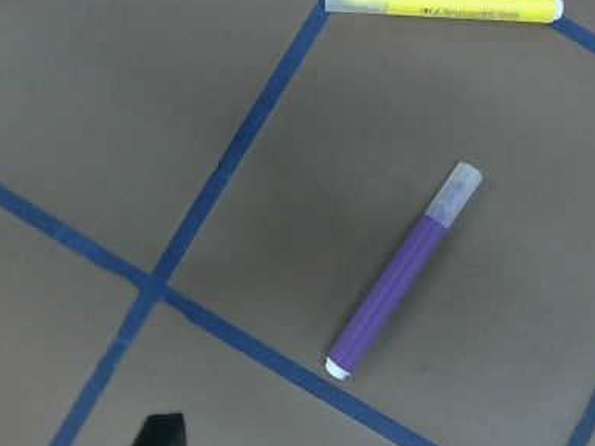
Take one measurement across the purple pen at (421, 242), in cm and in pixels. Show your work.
Physical size ≈ 13.6 cm
Endpoints: (331, 375), (472, 167)
Apparent size = √((472 - 331)² + (375 - 167)²) = 251 px
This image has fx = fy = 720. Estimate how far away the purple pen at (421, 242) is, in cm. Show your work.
Depth = focal length × physical size / apparent size = 720 × 13.6 / 251 = 39.0 cm
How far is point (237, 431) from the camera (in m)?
0.385
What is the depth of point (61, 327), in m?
0.387
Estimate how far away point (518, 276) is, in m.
0.398
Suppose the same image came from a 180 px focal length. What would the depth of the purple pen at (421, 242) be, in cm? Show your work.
Depth = focal length × physical size / apparent size = 180 × 13.6 / 251 = 9.8 cm
